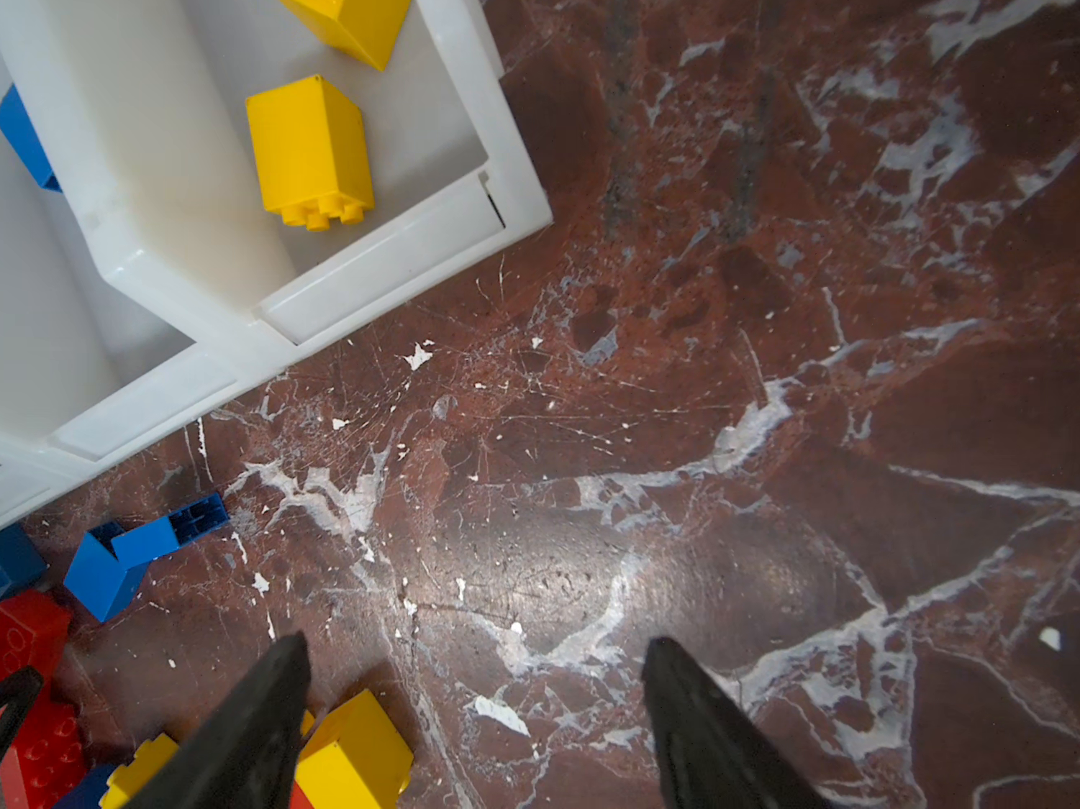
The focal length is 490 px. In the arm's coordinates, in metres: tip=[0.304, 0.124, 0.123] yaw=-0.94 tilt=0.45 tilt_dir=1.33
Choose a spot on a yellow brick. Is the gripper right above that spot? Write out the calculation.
Yellow brick: pixel (355, 759)
Where the gripper would land: (546, 472)
Error right in the image ≈ -0.078 m
Error up in the image ≈ -0.120 m
Image right, in the arm's axes = (cos(yaw), sin(yaw)) = (cos(-0.94), sin(-0.94)) = (0.590, -0.808)
Image up, in the arm's axes = (-sin(yaw), cos(yaw)) = (0.808, 0.590)
Move = error right × image right + error up × image up = -0.078 × (0.590, -0.808) + (-0.120) × (0.808, 0.590) = (-0.143, -0.008) m
Goal = tip + move = (0.304, 0.124) + (-0.143, -0.008) = (0.161, 0.116) m
Distance to move = √((-0.143)² + (-0.008)²) = 0.143 m
Lined up (within 0.02 m)? 0.143 ≥ 0.02, so no
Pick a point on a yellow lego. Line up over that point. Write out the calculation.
Yellow lego: pixel (302, 118)
Where the gripper would land: (546, 472)
Error right in the image ≈ -0.084 m
Error up in the image ≈ 0.127 m
Image right, in the arm's axes = (cos(yaw), sin(yaw)) = (cos(-0.94), sin(-0.94)) = (0.590, -0.808)
Image up, in the arm's axes = (-sin(yaw), cos(yaw)) = (0.808, 0.590)
Move = error right × image right + error up × image up = -0.084 × (0.590, -0.808) + 0.127 × (0.808, 0.590) = (0.053, 0.143) m
Goal = tip + move = (0.304, 0.124) + (0.053, 0.143) = (0.357, 0.267) m
Distance to move = √(0.053² + 0.143²) = 0.153 m
Lined up before moving (within 0.02 m)? 0.153 ≥ 0.02, so no
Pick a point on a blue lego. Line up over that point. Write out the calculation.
Blue lego: pixel (0, 567)
Where the gripper would land: (546, 472)
Error right in the image ≈ -0.305 m
Error up in the image ≈ -0.071 m
Image right, in the arm's axes = (cos(yaw), sin(yaw)) = (cos(-0.94), sin(-0.94)) = (0.590, -0.808)
Image up, in the arm's axes = (-sin(yaw), cos(yaw)) = (0.808, 0.590)
Move = error right × image right + error up × image up = -0.305 × (0.590, -0.808) + (-0.071) × (0.808, 0.590) = (-0.237, 0.205) m
Goal = tip + move = (0.304, 0.124) + (-0.237, 0.205) = (0.067, 0.329) m
Distance to move = √((-0.237)² + 0.205²) = 0.313 m
Lined up before moving (within 0.02 m)? 0.313 ≥ 0.02, so no
